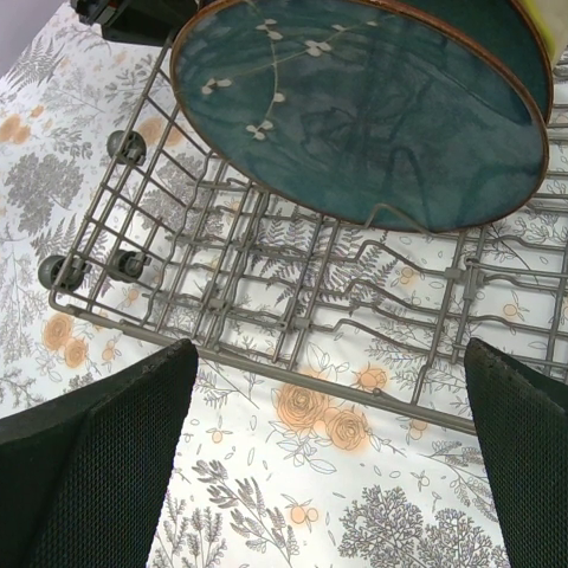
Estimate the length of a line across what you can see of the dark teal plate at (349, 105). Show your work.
Real size ~ 19.1 cm
Edges: (175, 92), (545, 131)
Apparent size = sqrt((545 - 175)**2 + (131 - 92)**2) = 372 px
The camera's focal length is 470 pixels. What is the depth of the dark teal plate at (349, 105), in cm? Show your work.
Depth = focal length * real size / apparent size = 470 * 19.1 / 372 = 24.1 cm
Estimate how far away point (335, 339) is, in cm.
35.4
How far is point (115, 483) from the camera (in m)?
0.09
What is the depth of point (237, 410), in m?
0.36
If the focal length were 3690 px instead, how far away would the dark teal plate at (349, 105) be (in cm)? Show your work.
Depth = focal length * real size / apparent size = 3690 * 19.1 / 372 = 189.5 cm
